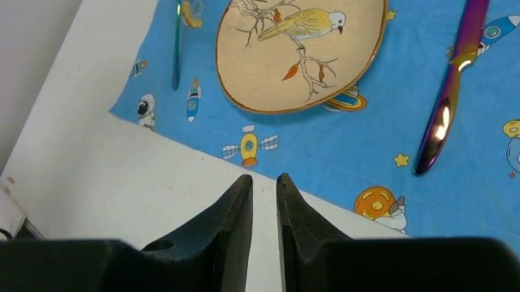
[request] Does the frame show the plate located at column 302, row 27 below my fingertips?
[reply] no
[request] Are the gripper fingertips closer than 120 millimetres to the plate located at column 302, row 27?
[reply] no
